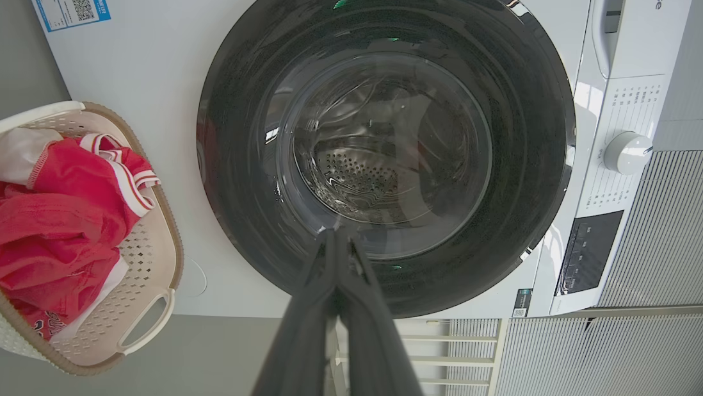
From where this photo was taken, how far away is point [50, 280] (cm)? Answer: about 25.4 centimeters
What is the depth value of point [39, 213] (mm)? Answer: about 234 millimeters
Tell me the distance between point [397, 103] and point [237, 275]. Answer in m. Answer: about 0.352 meters
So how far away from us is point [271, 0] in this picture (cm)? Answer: about 31.2 centimeters
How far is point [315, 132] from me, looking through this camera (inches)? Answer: about 16.6 inches
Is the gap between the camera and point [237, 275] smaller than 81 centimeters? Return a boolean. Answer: true
